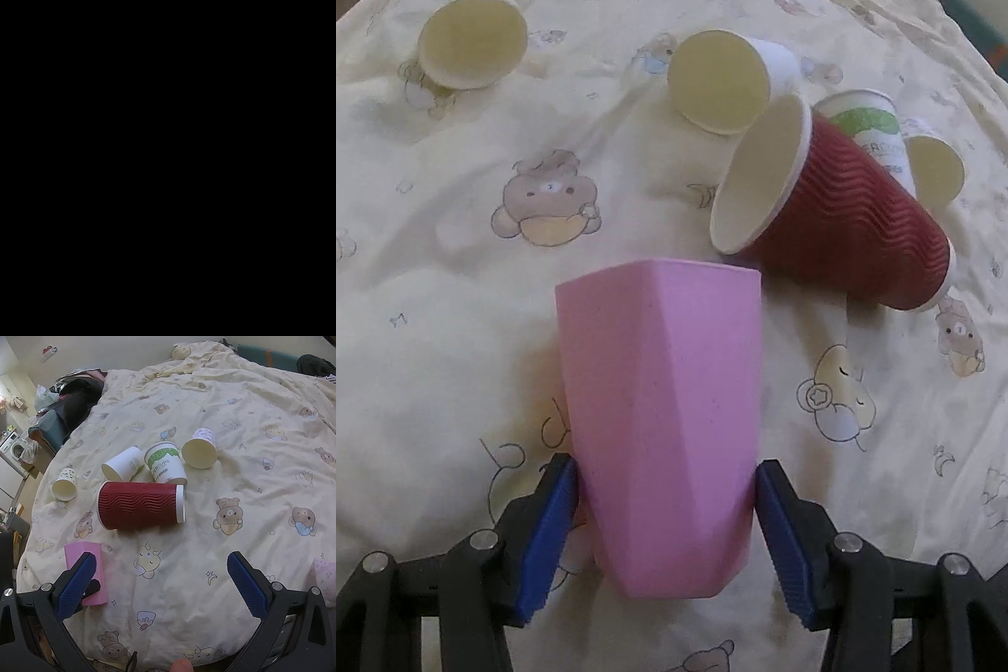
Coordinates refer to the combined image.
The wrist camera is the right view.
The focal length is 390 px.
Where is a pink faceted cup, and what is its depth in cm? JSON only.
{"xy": [663, 418], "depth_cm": 9.6}
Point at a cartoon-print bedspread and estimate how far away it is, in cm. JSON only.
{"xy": [379, 292], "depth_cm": 13.6}
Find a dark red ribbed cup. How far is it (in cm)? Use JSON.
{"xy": [846, 210], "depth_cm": 14.0}
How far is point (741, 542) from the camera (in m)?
0.109
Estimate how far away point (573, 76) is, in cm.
20.1
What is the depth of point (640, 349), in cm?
9.4
